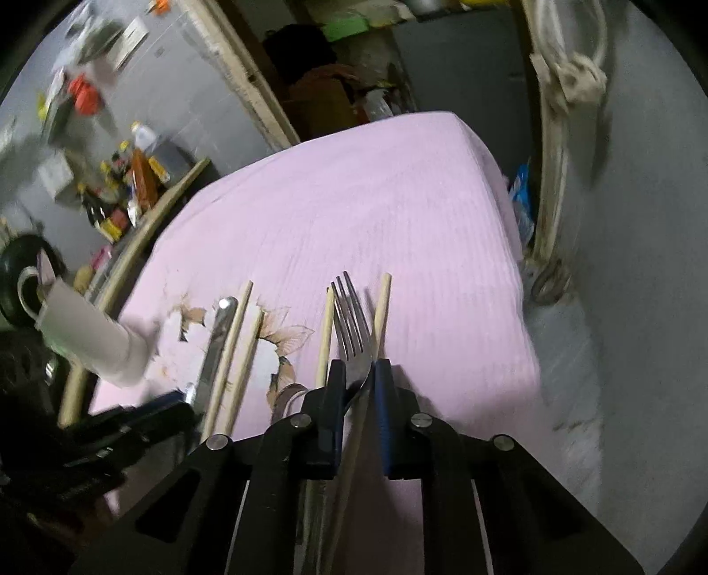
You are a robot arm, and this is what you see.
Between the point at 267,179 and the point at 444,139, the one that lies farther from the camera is the point at 267,179.
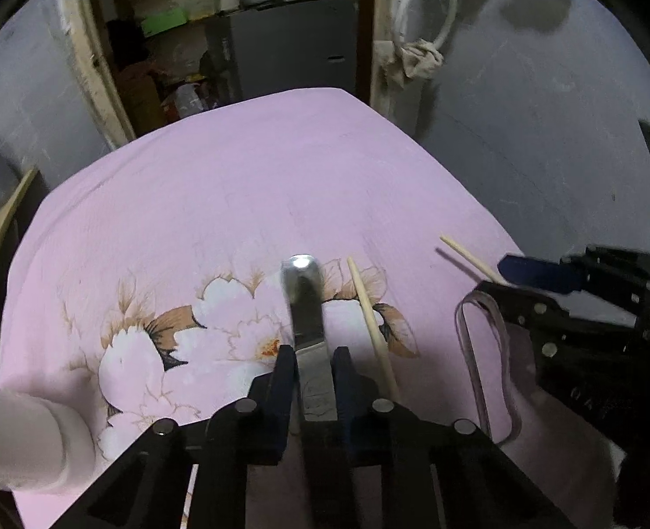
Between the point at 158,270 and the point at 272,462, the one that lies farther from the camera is the point at 158,270.
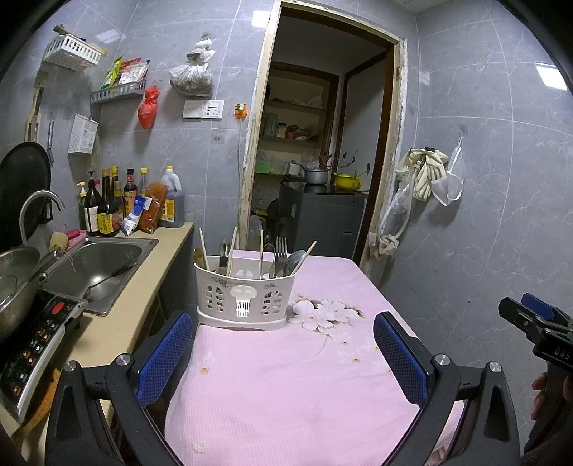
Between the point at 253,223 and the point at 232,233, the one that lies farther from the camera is the point at 253,223.
